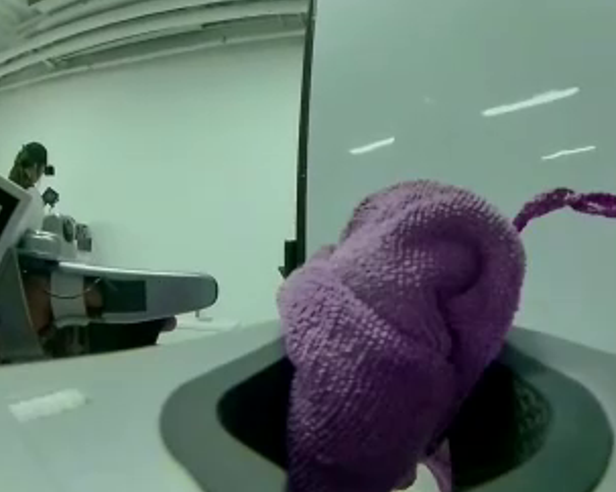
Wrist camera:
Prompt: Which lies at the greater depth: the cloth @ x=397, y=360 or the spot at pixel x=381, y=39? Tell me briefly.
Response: My answer is the spot at pixel x=381, y=39.

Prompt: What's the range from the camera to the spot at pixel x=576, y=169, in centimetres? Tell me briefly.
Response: Close to 32.4 centimeters.

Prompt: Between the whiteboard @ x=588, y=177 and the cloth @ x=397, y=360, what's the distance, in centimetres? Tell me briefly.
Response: Estimated: 47.1 centimeters.

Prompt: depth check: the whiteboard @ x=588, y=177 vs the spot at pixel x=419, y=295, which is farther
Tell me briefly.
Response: Looks like the whiteboard @ x=588, y=177.

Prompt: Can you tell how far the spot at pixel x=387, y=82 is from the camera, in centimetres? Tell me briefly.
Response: Around 47.6 centimeters.

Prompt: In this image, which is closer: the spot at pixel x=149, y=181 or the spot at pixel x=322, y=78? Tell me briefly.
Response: Pretty sure it's the spot at pixel x=322, y=78.

